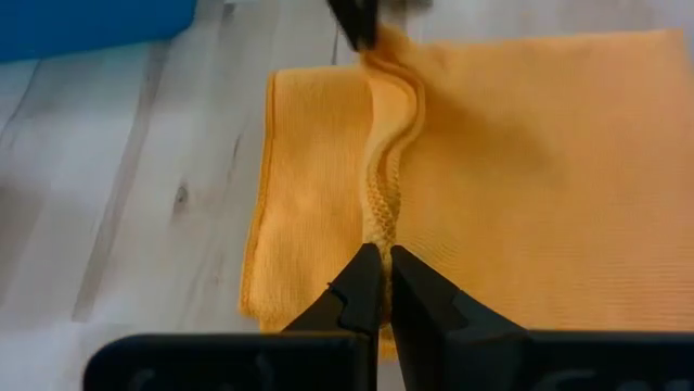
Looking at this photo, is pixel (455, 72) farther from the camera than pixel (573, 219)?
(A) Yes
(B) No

(A)

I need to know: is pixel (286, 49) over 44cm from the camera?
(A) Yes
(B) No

(B)

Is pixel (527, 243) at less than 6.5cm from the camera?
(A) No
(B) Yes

(A)

